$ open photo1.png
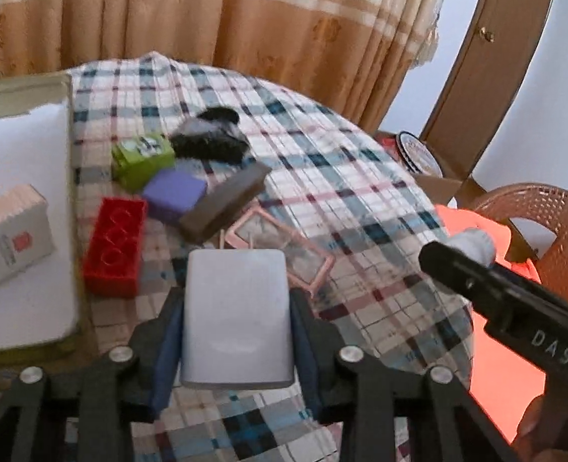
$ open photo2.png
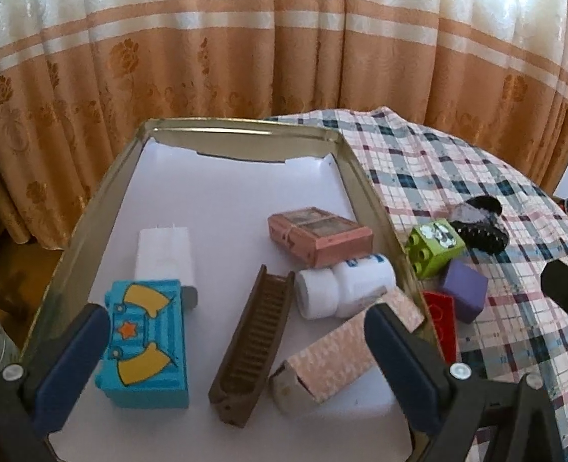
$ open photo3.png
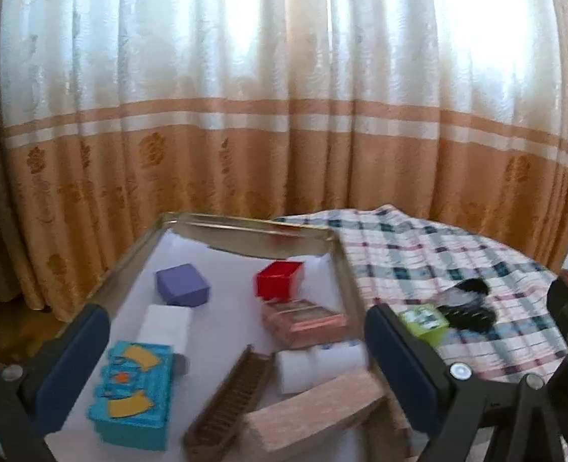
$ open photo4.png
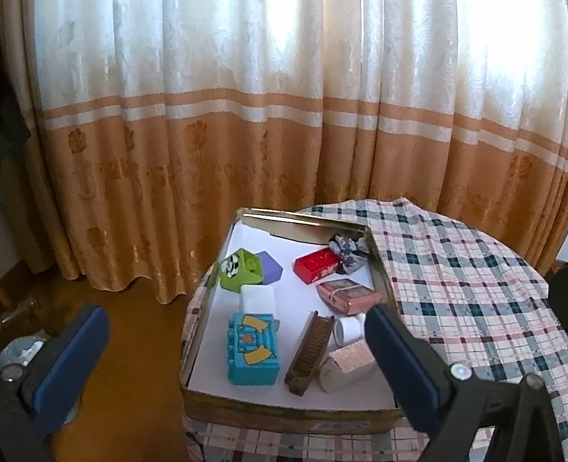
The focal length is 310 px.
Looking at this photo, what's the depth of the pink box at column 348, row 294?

31.8cm

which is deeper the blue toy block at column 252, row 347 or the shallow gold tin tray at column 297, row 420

the blue toy block

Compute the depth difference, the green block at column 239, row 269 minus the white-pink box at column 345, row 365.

8.7cm

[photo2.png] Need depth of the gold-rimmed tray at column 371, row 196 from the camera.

22.6cm

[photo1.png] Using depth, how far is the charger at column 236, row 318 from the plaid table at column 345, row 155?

27.5cm

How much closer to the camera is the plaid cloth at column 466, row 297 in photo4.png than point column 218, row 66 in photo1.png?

22.4cm

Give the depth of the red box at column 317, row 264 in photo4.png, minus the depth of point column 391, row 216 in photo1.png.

9.9cm

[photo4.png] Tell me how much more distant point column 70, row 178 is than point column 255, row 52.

20.7cm

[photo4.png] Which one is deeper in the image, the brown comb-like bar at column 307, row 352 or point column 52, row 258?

point column 52, row 258

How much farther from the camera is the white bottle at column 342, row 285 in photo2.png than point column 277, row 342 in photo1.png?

7.2cm

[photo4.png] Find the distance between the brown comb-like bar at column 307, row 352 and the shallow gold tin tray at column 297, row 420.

7.9cm

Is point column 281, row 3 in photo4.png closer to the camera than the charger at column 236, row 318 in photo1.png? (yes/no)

no

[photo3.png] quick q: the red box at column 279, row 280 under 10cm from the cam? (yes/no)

no

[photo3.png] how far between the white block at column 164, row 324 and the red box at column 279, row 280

9.9cm

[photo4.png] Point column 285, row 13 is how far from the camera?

56.8cm

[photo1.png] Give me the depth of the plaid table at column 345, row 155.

33.6cm

